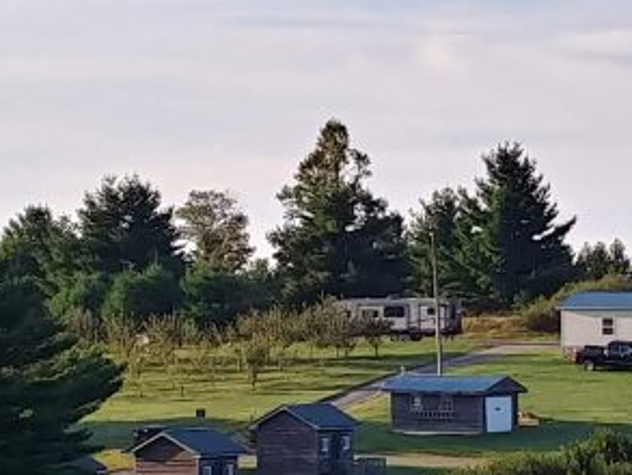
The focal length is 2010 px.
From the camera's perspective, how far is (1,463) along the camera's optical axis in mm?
61358

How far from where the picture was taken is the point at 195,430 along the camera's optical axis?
6949 centimetres

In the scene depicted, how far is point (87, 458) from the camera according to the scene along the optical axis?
7104cm

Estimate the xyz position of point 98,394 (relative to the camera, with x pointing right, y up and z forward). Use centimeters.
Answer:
(-712, -514, 6661)

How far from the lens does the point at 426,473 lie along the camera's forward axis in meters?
77.7

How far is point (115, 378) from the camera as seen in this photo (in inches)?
3021

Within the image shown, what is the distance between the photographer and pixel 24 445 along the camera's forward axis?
61.5 m

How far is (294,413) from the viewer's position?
7550 cm

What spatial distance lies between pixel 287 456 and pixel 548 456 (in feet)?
35.7

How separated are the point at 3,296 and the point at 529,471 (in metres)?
18.0

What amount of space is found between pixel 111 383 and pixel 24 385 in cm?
650

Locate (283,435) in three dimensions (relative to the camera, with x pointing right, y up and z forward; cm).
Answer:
(-121, -744, 7590)

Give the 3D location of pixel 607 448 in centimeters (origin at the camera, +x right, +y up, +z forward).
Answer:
(1001, -724, 6848)

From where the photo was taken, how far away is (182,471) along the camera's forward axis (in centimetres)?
6781

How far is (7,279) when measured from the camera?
223 feet

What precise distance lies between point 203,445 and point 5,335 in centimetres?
829
